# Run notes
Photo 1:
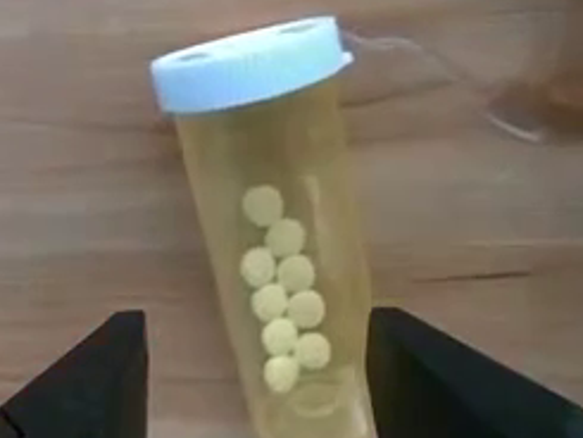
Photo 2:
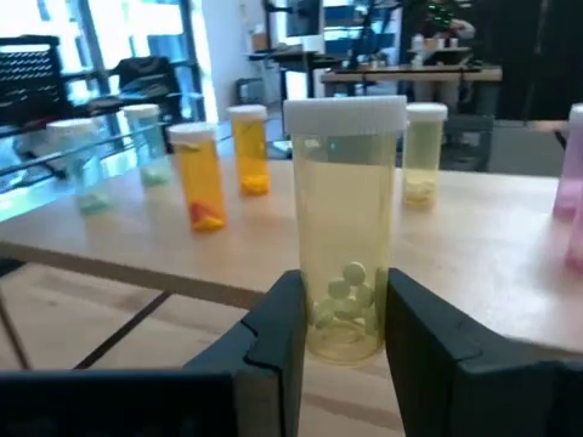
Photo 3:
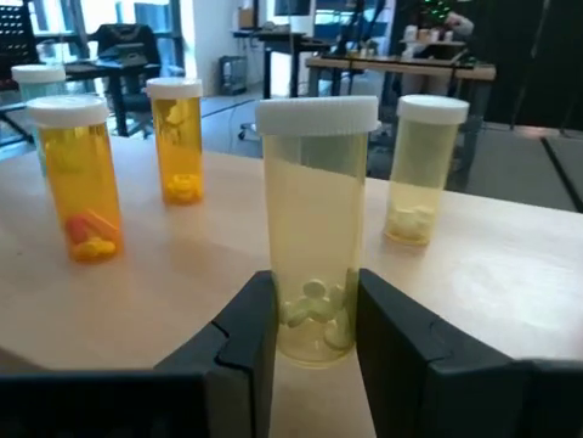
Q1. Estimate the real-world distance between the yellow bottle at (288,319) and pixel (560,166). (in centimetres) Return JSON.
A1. {"answer_cm": 383.5}

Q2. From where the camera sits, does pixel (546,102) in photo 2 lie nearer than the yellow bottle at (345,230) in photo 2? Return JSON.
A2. {"answer": false}

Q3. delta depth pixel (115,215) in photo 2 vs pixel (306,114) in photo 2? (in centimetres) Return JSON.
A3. {"answer_cm": 19.5}

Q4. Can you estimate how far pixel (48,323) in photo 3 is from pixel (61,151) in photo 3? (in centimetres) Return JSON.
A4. {"answer_cm": 5.8}

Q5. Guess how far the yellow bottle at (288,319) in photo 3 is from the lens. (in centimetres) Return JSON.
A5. {"answer_cm": 9.7}

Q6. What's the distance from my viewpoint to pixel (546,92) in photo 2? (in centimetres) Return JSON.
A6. {"answer_cm": 360.7}

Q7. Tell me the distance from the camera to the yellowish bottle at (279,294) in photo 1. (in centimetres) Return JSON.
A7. {"answer_cm": 12.4}

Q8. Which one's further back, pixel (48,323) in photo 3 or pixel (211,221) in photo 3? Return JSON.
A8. {"answer": "pixel (211,221) in photo 3"}

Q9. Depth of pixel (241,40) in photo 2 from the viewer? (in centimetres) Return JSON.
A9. {"answer_cm": 384.9}

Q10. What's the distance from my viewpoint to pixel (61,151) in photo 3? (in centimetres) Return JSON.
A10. {"answer_cm": 13.4}

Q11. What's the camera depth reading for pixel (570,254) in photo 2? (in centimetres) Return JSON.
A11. {"answer_cm": 18.6}

